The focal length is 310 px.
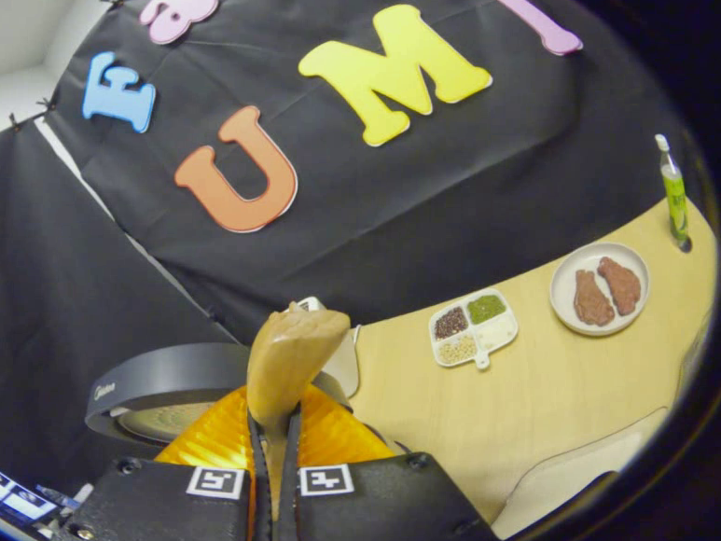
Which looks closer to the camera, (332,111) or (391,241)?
(332,111)

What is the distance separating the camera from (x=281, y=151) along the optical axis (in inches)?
25.23

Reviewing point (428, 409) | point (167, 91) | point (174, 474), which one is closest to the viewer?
point (174, 474)

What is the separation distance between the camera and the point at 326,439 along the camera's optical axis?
3.57 inches

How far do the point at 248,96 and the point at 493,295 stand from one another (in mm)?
741

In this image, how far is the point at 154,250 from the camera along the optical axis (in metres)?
0.757

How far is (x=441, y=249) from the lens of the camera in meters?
0.720

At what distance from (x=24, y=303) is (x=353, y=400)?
1146 mm

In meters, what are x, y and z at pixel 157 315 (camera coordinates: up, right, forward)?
(-0.159, -0.584, 0.725)

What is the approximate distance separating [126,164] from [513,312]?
1.089 meters

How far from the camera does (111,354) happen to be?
2.372ft

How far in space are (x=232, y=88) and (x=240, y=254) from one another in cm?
51.1

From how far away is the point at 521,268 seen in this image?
709 mm

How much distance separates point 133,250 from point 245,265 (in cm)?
32.9

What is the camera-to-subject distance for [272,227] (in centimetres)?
73.7

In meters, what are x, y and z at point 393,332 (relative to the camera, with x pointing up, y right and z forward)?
(-0.161, 0.081, 0.688)

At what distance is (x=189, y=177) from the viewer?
669mm

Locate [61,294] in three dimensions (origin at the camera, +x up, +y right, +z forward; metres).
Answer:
(-0.099, -0.945, 0.607)

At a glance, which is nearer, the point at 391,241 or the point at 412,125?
the point at 412,125

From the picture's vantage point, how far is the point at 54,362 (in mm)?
596

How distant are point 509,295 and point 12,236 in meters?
1.459

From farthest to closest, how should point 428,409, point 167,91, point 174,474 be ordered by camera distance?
point 167,91 > point 428,409 > point 174,474

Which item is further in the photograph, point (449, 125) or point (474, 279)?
point (474, 279)
